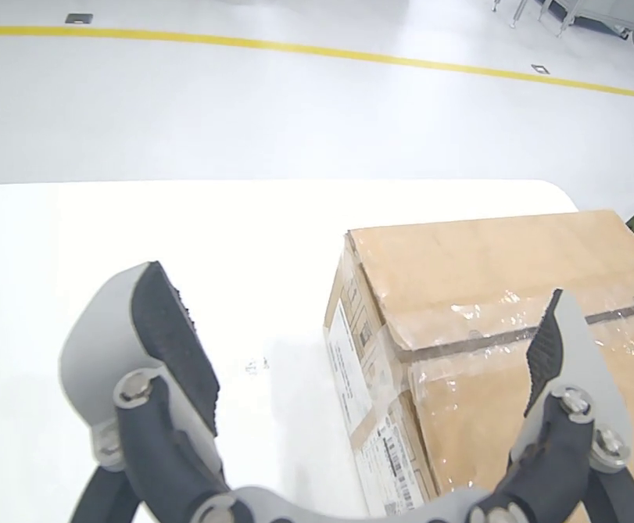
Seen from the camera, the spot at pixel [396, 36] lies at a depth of 97.2 in.
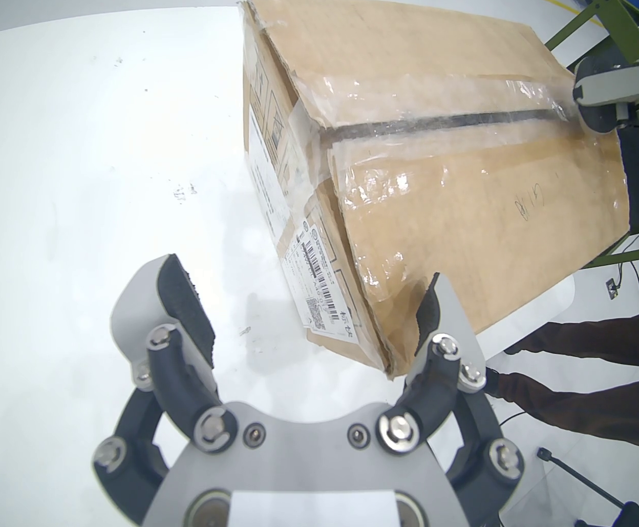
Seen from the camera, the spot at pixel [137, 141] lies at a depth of 10.1 in.
